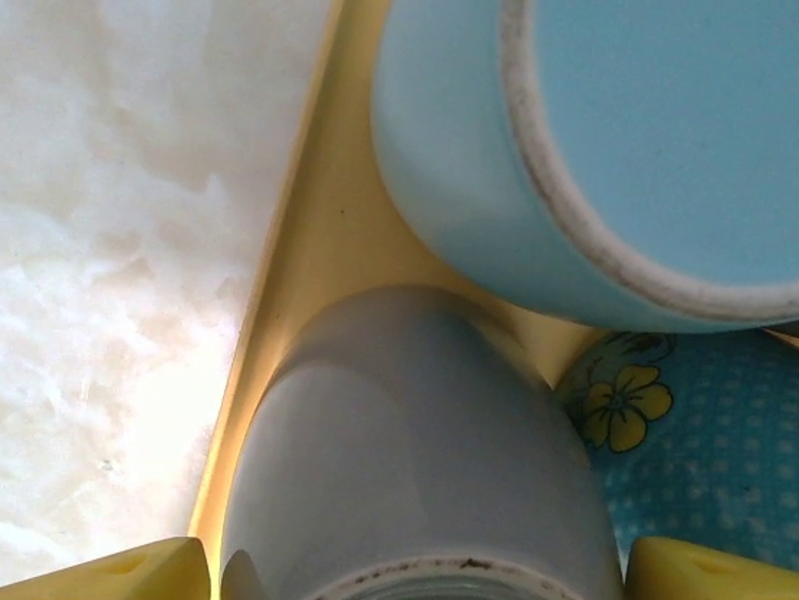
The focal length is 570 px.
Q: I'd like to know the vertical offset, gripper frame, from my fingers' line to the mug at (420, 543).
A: 20 mm up.
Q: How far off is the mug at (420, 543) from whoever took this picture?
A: The depth is 71 mm.
